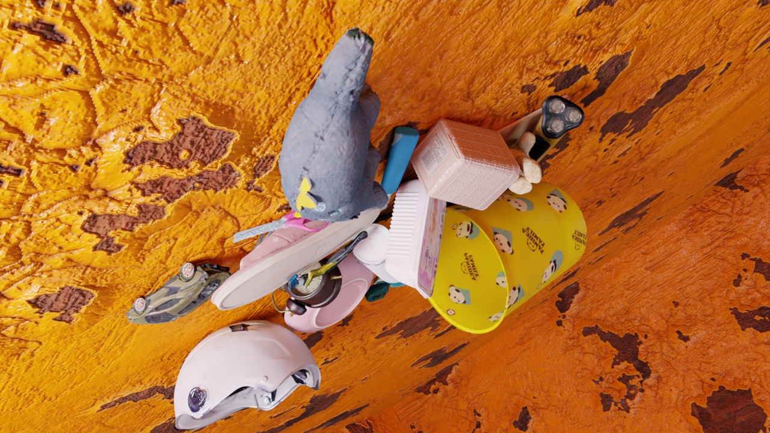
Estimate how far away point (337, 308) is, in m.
0.966
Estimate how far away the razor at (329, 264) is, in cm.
79.8
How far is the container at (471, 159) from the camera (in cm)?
74.8
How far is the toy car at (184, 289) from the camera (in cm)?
75.0
